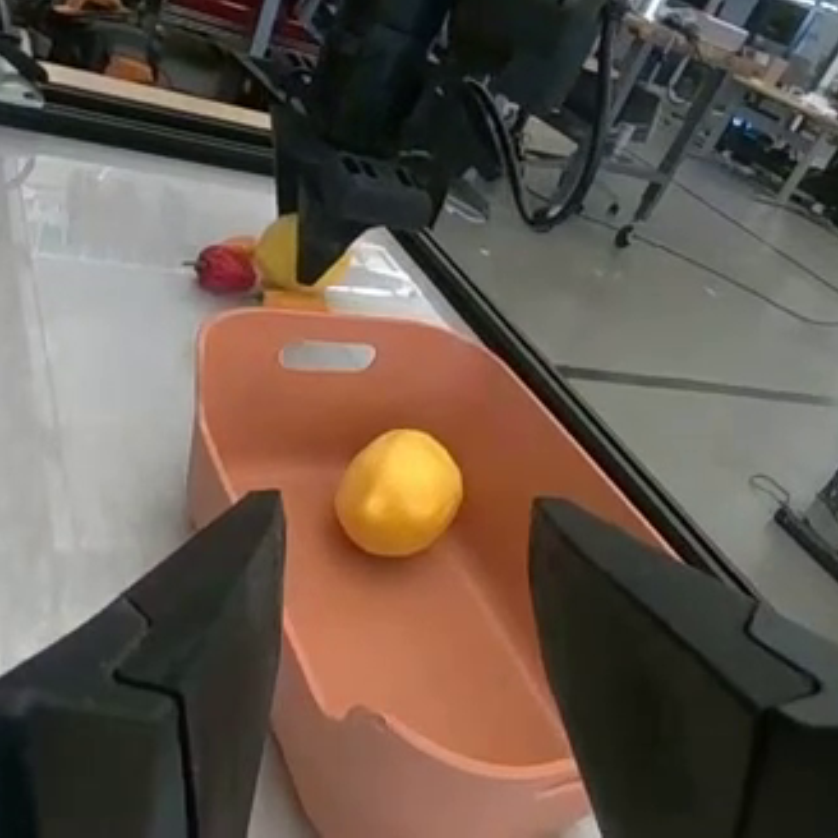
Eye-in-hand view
- Fingertips to the fruit at (402,481), what's the distance? In mm, please. Roughly is fine. Number only.
= 226
- Fingertips to the lemon at (277,246), what's the distance? In mm, please. Roughly is fine. Number only.
= 417
